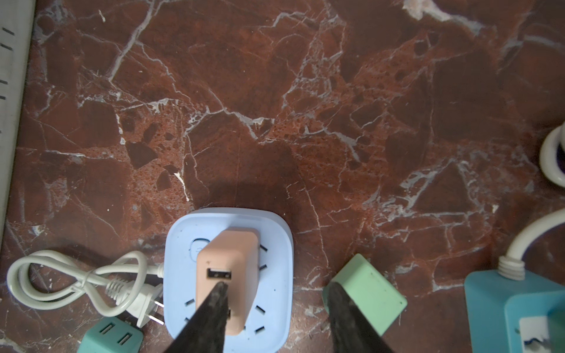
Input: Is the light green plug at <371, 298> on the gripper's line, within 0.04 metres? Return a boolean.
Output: false
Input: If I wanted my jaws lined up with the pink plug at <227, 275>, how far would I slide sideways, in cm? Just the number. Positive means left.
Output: 2.3
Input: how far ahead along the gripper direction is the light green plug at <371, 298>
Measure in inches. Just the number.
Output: 1.1
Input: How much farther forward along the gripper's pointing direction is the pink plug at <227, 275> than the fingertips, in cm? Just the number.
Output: 0.7
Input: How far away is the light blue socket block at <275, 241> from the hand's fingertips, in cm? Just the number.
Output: 5.1
